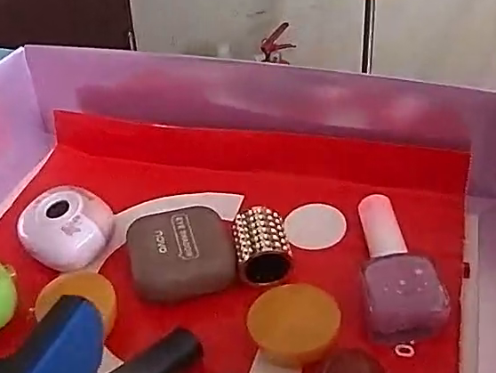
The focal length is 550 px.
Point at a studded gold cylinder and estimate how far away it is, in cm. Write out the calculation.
Pixel: (263, 245)
Endpoints: (234, 248), (289, 242)
Size in pixels = sqrt((289 - 234)**2 + (248 - 242)**2) = 55 px
Actual size ~ 2.5 cm
Distance from the camera = focal length * actual size / size in pixels = 550 * 2.5 / 55 = 25.0 cm
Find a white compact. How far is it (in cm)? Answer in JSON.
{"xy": [63, 228], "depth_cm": 23.8}
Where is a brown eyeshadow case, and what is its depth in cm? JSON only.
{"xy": [181, 252], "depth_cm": 23.7}
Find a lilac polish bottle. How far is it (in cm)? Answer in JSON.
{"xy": [403, 290], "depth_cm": 21.6}
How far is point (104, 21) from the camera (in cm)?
132.9
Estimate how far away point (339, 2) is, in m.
1.264
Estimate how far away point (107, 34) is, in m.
1.355
